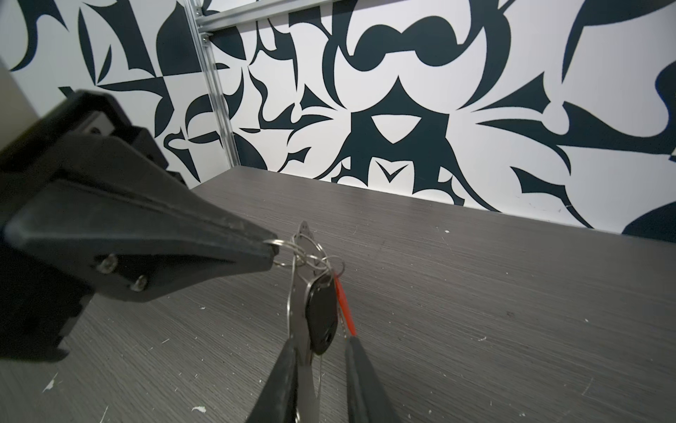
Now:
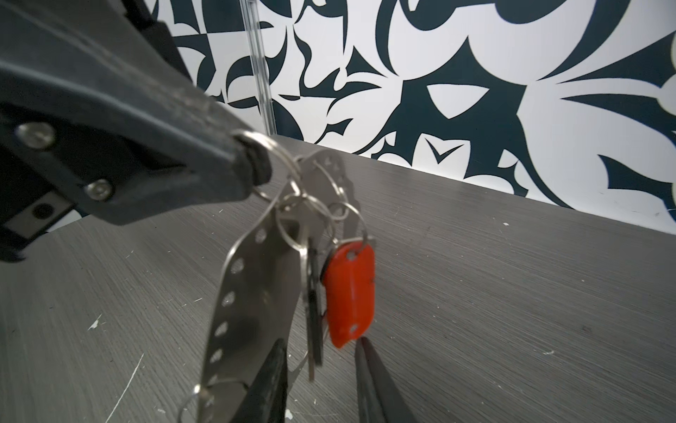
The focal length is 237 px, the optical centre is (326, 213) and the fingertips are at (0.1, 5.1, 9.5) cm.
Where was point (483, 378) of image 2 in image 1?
[431, 370]
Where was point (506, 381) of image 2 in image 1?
[449, 370]
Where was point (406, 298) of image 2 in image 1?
[365, 309]
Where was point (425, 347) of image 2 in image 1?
[382, 351]
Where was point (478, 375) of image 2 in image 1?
[427, 369]
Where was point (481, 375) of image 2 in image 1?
[429, 368]
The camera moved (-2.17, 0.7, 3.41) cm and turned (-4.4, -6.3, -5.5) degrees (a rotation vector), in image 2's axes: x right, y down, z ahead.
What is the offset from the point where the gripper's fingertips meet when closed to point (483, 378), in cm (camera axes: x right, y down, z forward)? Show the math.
Match in image 1: (431, 370)
Lens distortion: small
Corrected for the turn = (431, 370) rotated by (4.4, 6.3, 5.5) degrees = (443, 363)
Parallax in x = 443 - 483 = -40 px
Pixels from centre = 443 - 326 = 117 px
Depth = (focal length · move right - pixels from centre · move ahead) / parallax = (237 · (-2.17) - 117 · 3.41) / (-40) = (-514.29 - 398.97) / (-40) = -913.26 / (-40) = 22.8 cm
Right of the camera ≈ 15.2 cm
Down from the camera ≈ 14.8 cm
From the fingertips = (right, down, depth) - fingertips = (15.2, 14.8, 22.8) - (0.1, 5.1, 9.5) = (15.1, 9.7, 13.3) cm
If I closed now, would that point be between the fingertips? no
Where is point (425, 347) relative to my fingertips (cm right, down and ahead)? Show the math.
Match in image 1: (382, 351)
Lens distortion: small
Corrected for the turn = (382, 351) rotated by (4.4, 6.3, 5.5) degrees = (395, 337)
Parallax in x = 395 - 425 = -30 px
Pixels from centre = 395 - 326 = 69 px
Depth = (focal length · move right - pixels from centre · move ahead) / parallax = (237 · (-2.17) - 69 · 3.41) / (-30) = (-514.29 - 235.29) / (-30) = -749.58 / (-30) = 25.0 cm
Right of the camera ≈ 10.6 cm
Down from the camera ≈ 13.2 cm
From the fingertips = (right, down, depth) - fingertips = (10.6, 13.2, 25.0) - (0.1, 5.1, 9.5) = (10.5, 8.1, 15.5) cm
If I closed now, would that point be between the fingertips? no
